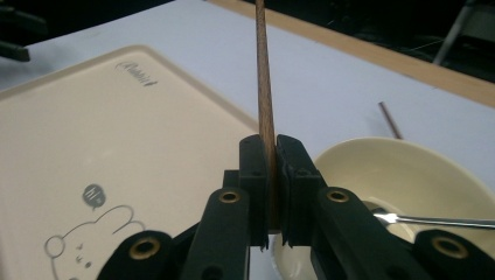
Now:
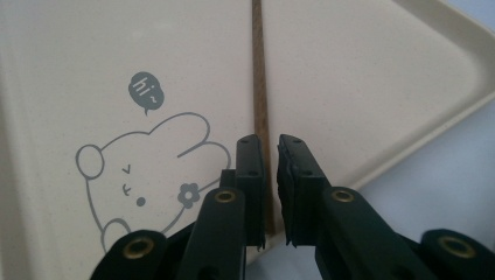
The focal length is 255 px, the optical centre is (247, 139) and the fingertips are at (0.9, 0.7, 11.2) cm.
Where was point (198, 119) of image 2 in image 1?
[126, 208]
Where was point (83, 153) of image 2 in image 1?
[50, 242]
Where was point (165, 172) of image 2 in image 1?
[104, 244]
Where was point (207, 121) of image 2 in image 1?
[132, 209]
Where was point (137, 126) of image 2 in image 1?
[87, 219]
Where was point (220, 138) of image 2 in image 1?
[139, 218]
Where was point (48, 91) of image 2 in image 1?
[25, 206]
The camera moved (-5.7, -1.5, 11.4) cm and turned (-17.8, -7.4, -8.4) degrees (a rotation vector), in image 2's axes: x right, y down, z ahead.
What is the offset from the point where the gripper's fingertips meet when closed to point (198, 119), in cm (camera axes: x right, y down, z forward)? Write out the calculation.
Same point in image 1: (126, 208)
Lens distortion: small
Corrected for the turn = (126, 208) rotated by (17.8, 7.4, 8.4) degrees = (164, 111)
Disparity in x = 164 - 198 = -34 px
Pixels from centre = 164 - 247 = -83 px
Depth = (focal length * move right - pixels from centre * move ahead) / disparity = (255 * (-5.7) - (-83) * 11.4) / (-34) = (-1453.5 - (-946.2)) / (-34) = -507.3 / (-34) = 14.9 cm
Right of the camera = (x - centre x) * depth / focal length = (198 - 247) * 14.9 / 255 = -2.9 cm
Down from the camera = (y - centre y) * depth / focal length = (119 - 139) * 14.9 / 255 = -1.2 cm
Offset = (right, down, depth) - fingertips = (-2.9, -1.2, 14.9) - (0.9, 0.7, 11.2) = (-3.8, -1.9, 3.7) cm
Would the fingertips close on that exact spot? no
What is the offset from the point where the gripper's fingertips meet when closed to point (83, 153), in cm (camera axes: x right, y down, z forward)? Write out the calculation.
Same point in image 1: (50, 242)
Lens distortion: small, but the point shifts too little to triangulate reliably
Depth: about 13.8 cm
Right of the camera = (x - centre x) * depth / focal length = (83 - 247) * 13.8 / 255 = -8.9 cm
Down from the camera = (y - centre y) * depth / focal length = (153 - 139) * 13.8 / 255 = 0.8 cm
Offset = (right, down, depth) - fingertips = (-8.9, 0.8, 13.8) - (0.9, 0.7, 11.2) = (-9.8, 0.1, 2.6) cm
Would the fingertips close on that exact spot? no
